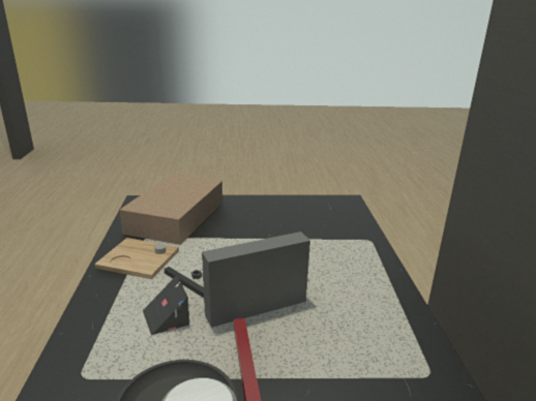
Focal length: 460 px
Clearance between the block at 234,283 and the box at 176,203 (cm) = 22.3 cm
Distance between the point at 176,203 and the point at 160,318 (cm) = 31.8 cm
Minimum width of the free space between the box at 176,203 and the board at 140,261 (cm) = 2.2 cm
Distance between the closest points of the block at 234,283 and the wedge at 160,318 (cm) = 2.6 cm
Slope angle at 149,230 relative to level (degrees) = 90°
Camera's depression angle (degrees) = 24°
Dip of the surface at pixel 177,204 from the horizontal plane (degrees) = 0°
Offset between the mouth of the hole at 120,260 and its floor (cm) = 0.3 cm
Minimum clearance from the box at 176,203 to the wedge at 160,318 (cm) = 18.2 cm
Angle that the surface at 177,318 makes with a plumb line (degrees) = 0°
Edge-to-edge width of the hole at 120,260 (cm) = 3.5 cm
